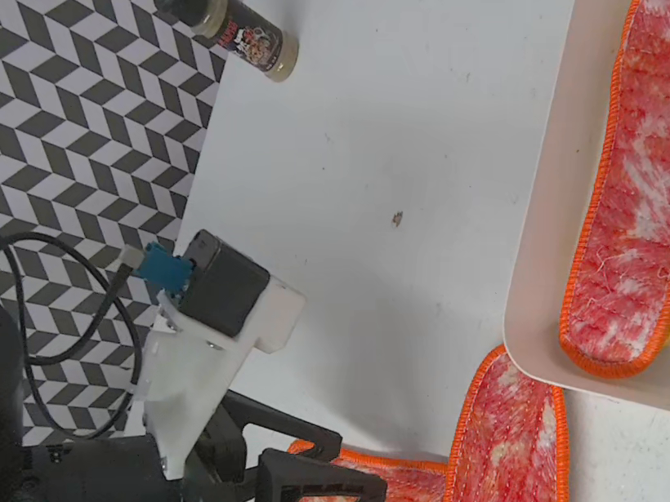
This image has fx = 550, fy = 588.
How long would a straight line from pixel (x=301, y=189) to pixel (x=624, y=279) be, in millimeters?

approx. 287 millimeters

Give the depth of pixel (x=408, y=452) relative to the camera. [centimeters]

approx. 31.7 centimeters

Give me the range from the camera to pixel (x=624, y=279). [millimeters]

approx. 229 millimeters

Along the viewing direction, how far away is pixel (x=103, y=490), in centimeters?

approx. 22.8 centimeters

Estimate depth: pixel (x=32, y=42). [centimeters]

approx. 59.2 centimeters

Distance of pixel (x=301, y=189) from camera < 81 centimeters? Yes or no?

yes

